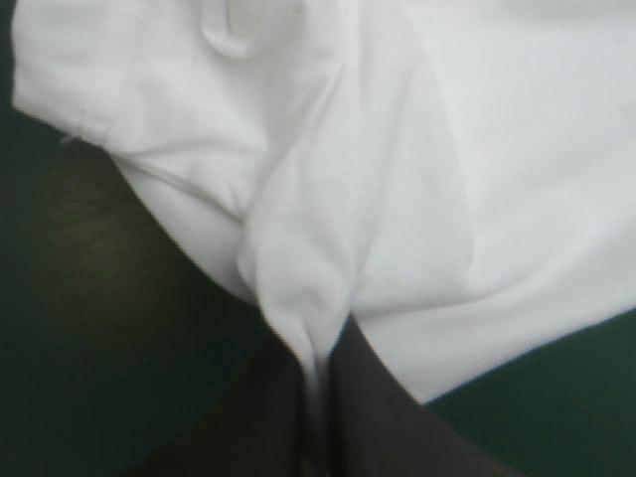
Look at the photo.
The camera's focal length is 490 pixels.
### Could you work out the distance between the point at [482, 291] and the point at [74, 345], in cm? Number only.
13.9

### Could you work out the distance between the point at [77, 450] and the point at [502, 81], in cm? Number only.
19.7

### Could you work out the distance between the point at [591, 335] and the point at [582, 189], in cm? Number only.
6.2

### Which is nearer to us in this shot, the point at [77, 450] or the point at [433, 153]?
point at [433, 153]

